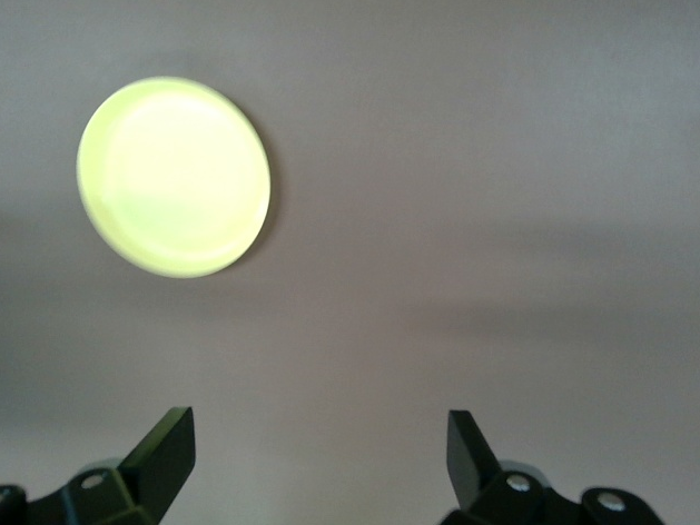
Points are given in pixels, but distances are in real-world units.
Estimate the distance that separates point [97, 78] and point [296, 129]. 193 mm
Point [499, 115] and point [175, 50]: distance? 304 mm
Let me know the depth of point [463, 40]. 380 mm
